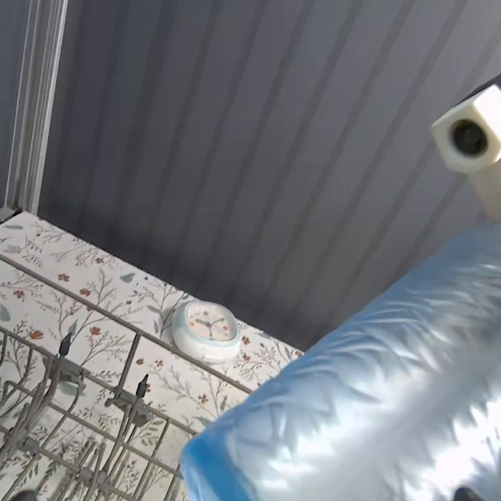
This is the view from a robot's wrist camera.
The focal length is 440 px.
Q1. Grasp planning: width of the small white clock at (204, 331)?
A1. 106 mm.

